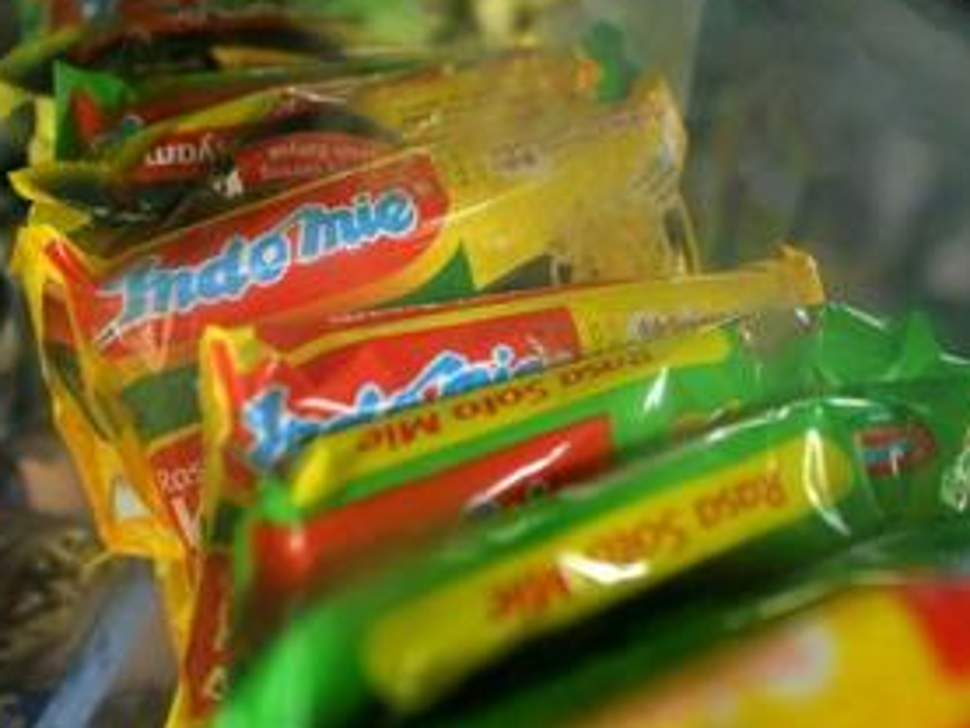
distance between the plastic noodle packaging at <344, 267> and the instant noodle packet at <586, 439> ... 7.8 cm
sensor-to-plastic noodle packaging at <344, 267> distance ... 39.0 cm
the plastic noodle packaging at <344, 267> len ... 12.7 cm
